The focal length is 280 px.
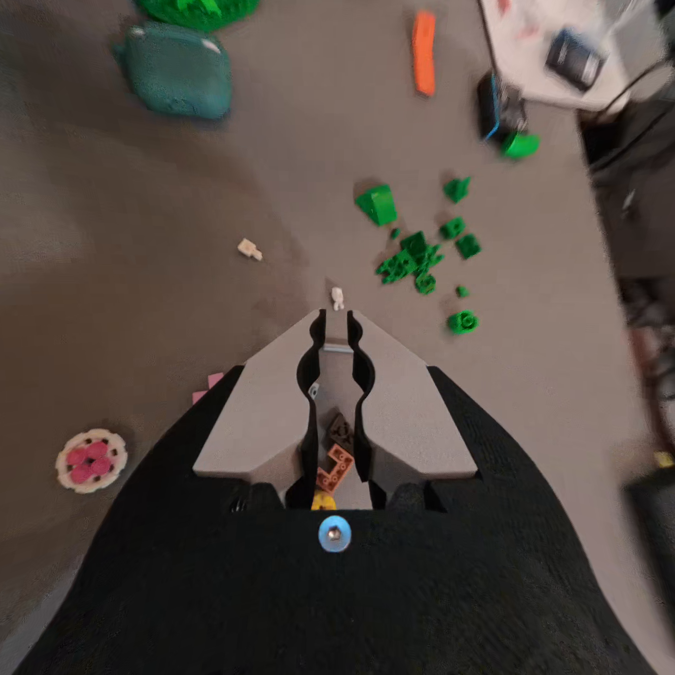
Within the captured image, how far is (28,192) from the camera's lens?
15.6 centimetres

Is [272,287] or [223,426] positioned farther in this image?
[272,287]

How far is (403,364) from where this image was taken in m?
0.097

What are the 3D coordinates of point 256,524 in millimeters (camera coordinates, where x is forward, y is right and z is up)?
(52, -15, -34)

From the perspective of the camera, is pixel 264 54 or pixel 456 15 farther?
pixel 456 15

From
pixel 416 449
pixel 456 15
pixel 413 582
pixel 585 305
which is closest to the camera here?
pixel 413 582

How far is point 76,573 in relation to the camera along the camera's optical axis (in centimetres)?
13.4

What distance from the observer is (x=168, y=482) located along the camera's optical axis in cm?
6.2

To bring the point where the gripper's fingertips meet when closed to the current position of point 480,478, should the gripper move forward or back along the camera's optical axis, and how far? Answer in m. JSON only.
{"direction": "back", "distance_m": 0.091}

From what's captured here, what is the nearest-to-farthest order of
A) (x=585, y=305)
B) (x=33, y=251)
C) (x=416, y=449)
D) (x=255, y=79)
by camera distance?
(x=416, y=449)
(x=33, y=251)
(x=255, y=79)
(x=585, y=305)

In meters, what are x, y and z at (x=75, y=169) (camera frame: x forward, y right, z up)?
(0.163, -0.151, 0.097)

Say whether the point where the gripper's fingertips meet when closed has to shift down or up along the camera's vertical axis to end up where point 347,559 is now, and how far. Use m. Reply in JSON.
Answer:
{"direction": "down", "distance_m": 0.050}

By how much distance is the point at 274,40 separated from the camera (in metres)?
0.211

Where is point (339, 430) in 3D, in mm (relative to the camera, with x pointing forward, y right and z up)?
(170, 1, -56)

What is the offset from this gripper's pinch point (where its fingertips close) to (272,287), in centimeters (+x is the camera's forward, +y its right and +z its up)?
(2.7, -4.1, 1.8)

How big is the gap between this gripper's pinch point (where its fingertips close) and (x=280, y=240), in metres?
0.071

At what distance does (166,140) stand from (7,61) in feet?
0.299

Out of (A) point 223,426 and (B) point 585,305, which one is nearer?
(A) point 223,426

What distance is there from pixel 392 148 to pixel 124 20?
0.196m

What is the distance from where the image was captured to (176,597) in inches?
1.70

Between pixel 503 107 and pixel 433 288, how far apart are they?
17.8 cm

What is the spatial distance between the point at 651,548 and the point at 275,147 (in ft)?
1.289

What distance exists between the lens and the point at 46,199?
0.157 m

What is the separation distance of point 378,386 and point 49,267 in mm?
188

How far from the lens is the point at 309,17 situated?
0.223m

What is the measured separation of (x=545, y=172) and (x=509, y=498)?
0.312 meters

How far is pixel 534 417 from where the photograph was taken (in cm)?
21.0
